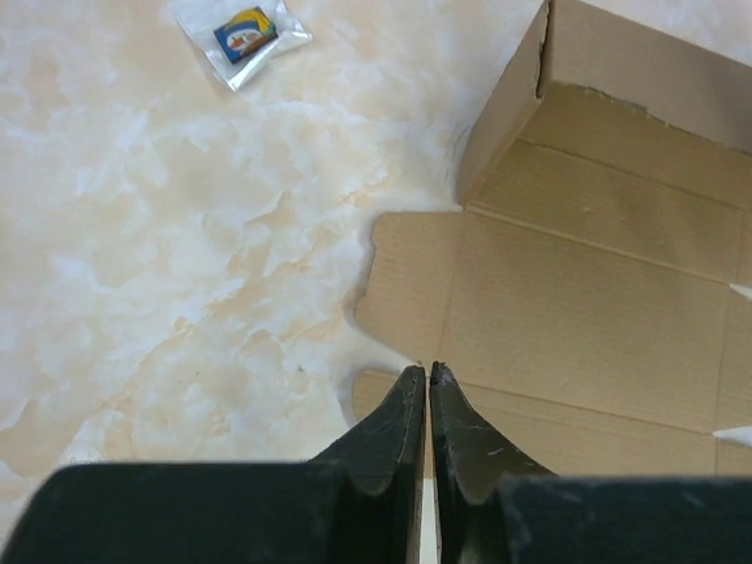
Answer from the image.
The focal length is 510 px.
Do you know how far the fingertips are from the little plastic packet at (x=239, y=33) (centimetres)? Round it. Leave out the unit. 21
How far away is the cardboard at (x=578, y=302) from the hand's fingertips (centimetres)? Round it. Leave out the unit. 16
